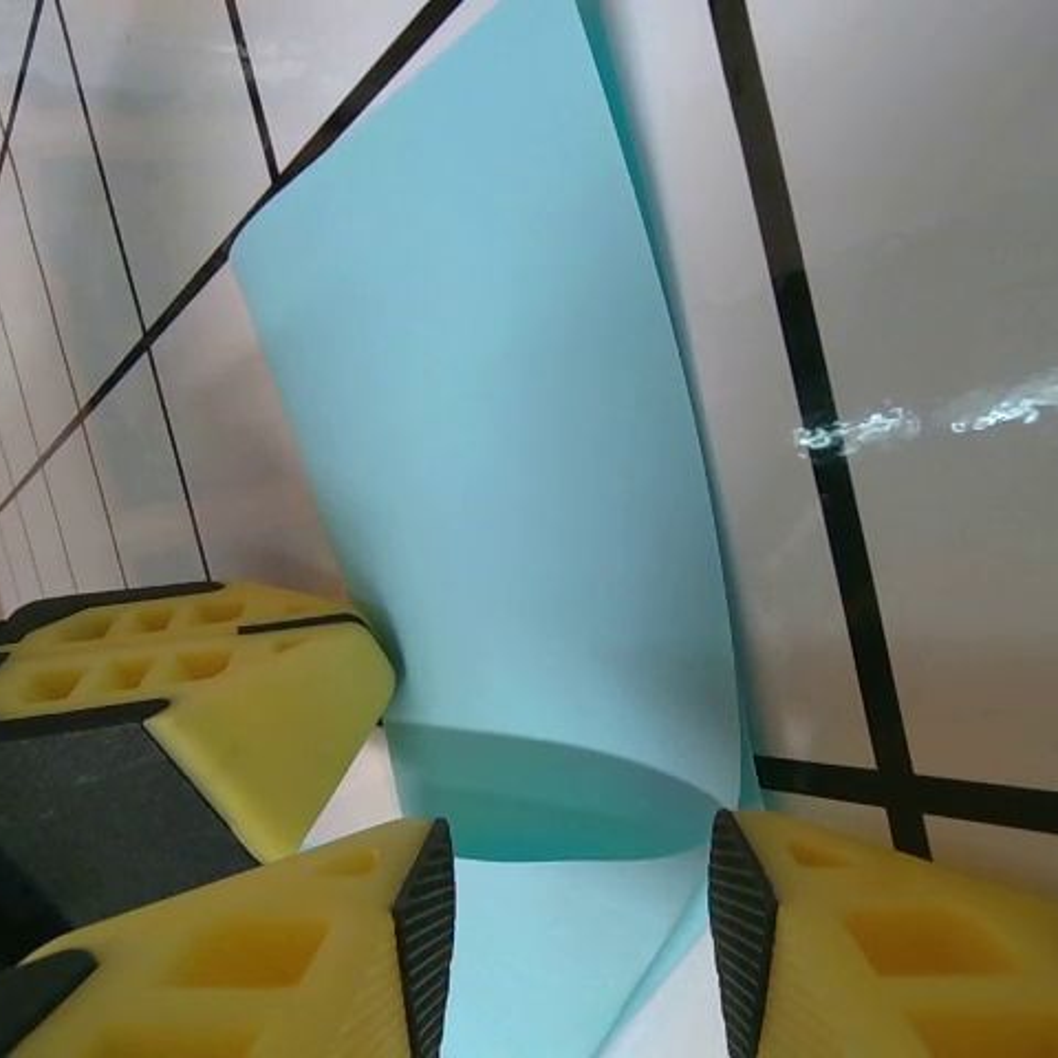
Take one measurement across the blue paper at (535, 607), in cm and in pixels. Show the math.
Actual span ≈ 13.6 cm
Opposite edges: (398, 93), (641, 1000)
Apparent span = √((641 - 398)² + (1000 - 93)²) = 939 px
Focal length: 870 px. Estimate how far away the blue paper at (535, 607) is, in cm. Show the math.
Depth = focal length × actual span / apparent span = 870 × 13.6 / 939 = 12.6 cm
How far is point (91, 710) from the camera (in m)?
0.13
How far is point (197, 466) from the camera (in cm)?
22.6
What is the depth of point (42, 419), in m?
0.37
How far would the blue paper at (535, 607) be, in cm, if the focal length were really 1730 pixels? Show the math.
Depth = focal length × actual span / apparent span = 1730 × 13.6 / 939 = 25.1 cm
